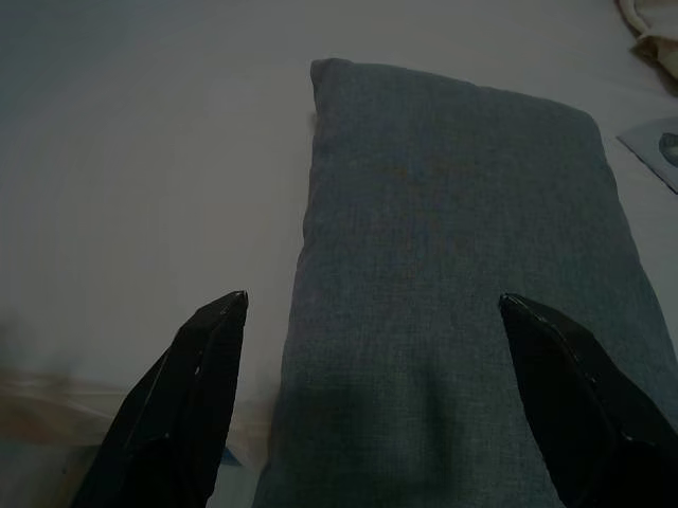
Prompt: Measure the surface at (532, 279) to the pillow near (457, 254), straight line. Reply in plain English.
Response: Around 0.047 metres.

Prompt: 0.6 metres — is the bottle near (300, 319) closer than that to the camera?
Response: I can't tell, because I don't see any bottle.

